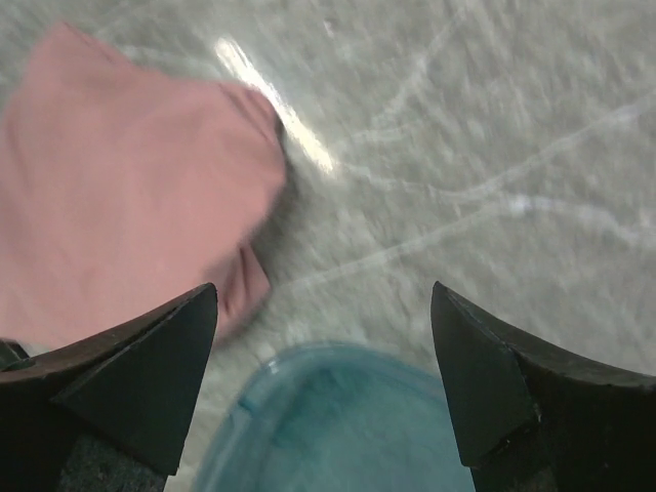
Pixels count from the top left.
[request] Left or right of the claw is the pink cloth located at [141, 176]? Tell me briefly.
[reply] For the pink cloth, it's left.
[request] In the direction the gripper is pointing, how far off is the pink cloth? Tell me briefly.
[reply] Around 15.1 centimeters forward.
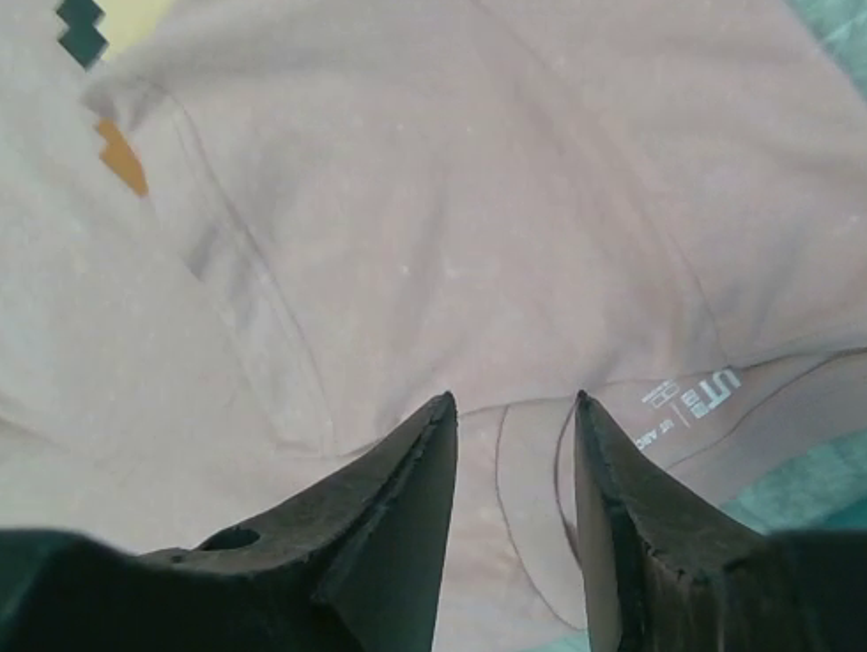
[request] In the direction the gripper is pointing, how far off is the t-shirt located at [506, 156]? Tell me briefly.
[reply] Around 12.0 centimeters forward.
